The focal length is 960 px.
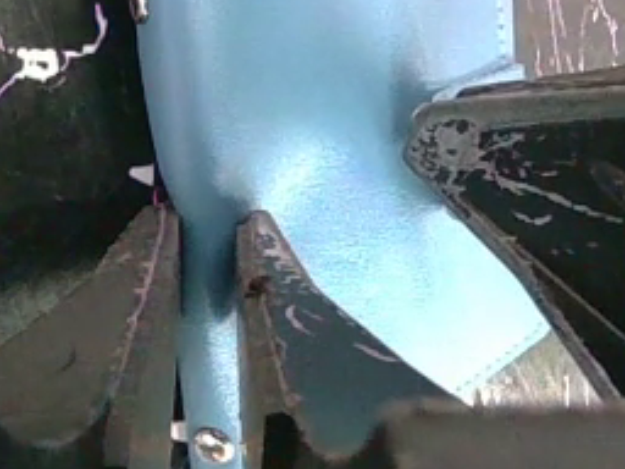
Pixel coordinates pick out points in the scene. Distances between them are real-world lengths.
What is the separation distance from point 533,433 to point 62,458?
24mm

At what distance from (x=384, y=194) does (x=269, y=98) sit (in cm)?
2.9

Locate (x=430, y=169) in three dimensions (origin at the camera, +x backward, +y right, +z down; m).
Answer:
(-0.159, 0.019, -0.011)

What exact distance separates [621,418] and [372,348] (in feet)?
0.194

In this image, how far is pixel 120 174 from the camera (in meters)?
0.147

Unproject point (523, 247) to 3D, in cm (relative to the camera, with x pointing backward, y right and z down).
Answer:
(-15.1, 3.2, 0.2)

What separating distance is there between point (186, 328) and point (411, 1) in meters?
0.064

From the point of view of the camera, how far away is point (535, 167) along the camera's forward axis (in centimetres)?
14.2

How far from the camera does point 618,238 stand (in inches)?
5.38

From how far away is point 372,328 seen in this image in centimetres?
16.9

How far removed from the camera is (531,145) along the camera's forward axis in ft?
0.465

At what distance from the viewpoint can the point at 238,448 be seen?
0.520 ft

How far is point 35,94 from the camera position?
0.440ft

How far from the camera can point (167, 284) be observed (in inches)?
4.83

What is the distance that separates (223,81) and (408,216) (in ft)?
0.148

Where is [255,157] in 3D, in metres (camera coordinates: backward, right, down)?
(-0.145, -0.009, -0.012)

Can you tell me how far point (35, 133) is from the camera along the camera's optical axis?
0.445 ft
